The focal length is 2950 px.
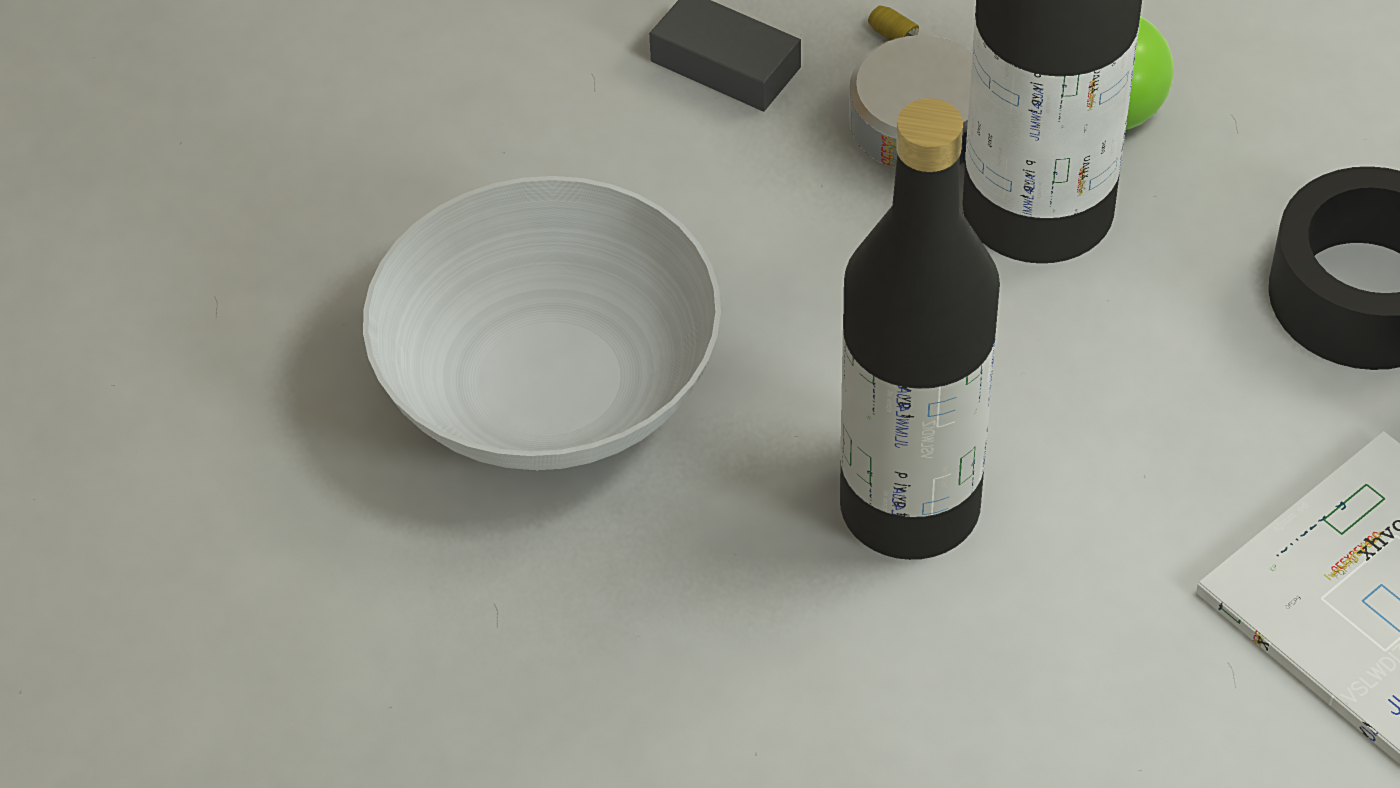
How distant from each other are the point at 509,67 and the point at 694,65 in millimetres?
115

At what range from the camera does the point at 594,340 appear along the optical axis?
5.428 ft

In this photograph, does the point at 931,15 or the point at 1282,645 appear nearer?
the point at 1282,645

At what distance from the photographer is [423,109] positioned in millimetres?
1770

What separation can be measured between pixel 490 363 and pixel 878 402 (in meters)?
0.276

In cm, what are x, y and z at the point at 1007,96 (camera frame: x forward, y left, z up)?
(158.7, -16.6, 16.0)

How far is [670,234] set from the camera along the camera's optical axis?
5.358 ft

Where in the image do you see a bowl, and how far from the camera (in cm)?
(542, 321), 166.3 cm

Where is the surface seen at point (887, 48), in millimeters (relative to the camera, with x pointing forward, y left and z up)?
(1742, -111, 204)

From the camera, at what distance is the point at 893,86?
67.84 inches

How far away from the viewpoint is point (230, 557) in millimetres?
1577

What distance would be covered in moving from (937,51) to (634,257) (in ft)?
0.763

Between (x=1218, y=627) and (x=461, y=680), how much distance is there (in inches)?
15.52

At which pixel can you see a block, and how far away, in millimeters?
[726, 51], 1756 millimeters

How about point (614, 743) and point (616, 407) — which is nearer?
point (614, 743)

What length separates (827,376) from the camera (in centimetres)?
164.0

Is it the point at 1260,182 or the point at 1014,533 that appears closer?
the point at 1014,533

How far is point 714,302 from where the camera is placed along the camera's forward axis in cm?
159.2

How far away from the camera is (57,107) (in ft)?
5.836
